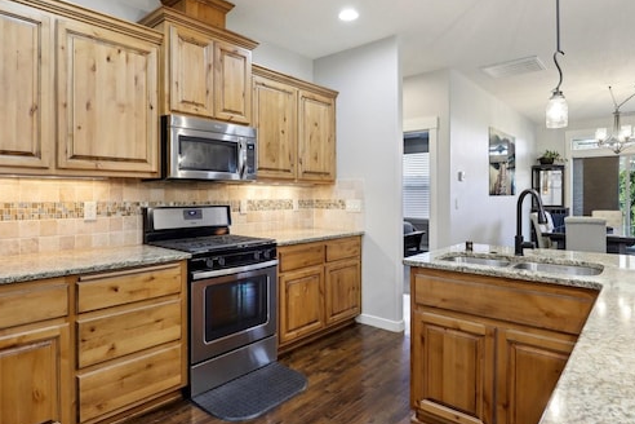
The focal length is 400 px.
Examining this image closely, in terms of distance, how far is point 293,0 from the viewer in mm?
2929

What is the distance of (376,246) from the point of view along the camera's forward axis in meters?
3.80

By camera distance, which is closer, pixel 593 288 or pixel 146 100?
pixel 593 288

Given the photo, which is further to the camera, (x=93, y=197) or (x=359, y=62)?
(x=359, y=62)

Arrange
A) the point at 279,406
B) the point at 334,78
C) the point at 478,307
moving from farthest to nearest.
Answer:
1. the point at 334,78
2. the point at 279,406
3. the point at 478,307

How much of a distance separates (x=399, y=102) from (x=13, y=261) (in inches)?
122

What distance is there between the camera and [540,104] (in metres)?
6.64

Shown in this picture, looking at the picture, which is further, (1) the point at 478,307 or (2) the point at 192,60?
(2) the point at 192,60

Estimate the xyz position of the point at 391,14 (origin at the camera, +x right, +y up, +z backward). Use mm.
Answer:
(578, 1555, -3200)

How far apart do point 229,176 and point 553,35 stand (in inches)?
125

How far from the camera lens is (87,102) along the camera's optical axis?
2194mm

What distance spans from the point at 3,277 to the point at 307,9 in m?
2.65

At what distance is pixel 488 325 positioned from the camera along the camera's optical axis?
196 cm

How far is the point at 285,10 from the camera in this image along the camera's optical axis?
10.1 ft

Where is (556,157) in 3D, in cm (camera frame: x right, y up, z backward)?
(443, 103, -785)

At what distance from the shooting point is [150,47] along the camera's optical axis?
8.10 feet

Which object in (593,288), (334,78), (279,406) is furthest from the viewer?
(334,78)

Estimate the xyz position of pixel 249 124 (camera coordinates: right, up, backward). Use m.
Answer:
(-0.53, 0.68, -3.10)

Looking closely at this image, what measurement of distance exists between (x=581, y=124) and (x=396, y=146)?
620 centimetres

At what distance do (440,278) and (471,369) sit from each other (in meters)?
0.44

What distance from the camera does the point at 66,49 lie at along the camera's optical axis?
6.89 feet

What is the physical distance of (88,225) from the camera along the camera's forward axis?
2.50 metres

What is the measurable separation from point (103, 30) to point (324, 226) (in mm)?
2623
